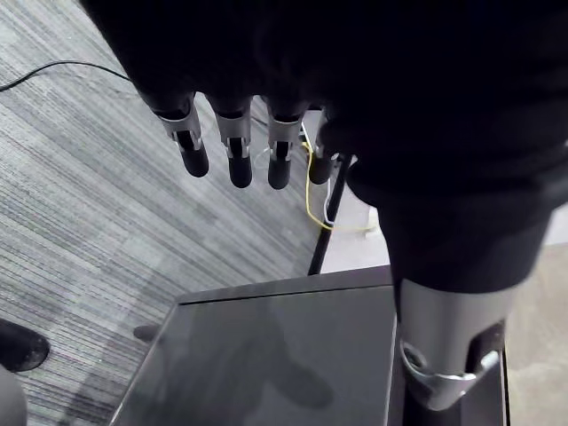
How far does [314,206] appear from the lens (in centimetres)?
99.2

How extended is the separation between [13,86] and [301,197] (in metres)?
0.760

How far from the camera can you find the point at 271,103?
0.096 meters

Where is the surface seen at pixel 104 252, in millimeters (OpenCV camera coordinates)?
(-392, 69, 561)

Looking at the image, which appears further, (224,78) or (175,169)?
(175,169)

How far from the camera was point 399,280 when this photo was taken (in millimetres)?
77

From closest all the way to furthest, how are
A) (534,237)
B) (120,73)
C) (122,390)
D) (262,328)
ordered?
(534,237) → (262,328) → (122,390) → (120,73)

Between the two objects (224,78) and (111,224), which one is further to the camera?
(111,224)

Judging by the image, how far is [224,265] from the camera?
2.406ft

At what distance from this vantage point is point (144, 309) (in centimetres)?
58.7

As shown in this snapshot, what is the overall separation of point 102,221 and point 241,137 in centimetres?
57.6

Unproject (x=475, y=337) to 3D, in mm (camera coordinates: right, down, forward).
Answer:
(48, 31, 70)

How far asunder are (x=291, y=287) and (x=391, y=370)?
12.7cm

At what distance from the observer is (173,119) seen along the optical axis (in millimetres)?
105

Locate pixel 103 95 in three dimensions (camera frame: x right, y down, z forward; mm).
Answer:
(-434, -286, 619)

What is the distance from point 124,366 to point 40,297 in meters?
0.205

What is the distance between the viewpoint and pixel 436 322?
71mm

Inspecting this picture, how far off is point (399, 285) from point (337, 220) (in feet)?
3.142

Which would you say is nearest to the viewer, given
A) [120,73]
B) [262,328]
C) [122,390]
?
[262,328]

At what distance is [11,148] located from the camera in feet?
1.640

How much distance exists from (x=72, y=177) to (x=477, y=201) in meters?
0.705

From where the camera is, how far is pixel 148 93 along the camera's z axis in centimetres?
8.0

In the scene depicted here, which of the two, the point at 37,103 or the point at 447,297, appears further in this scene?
the point at 37,103
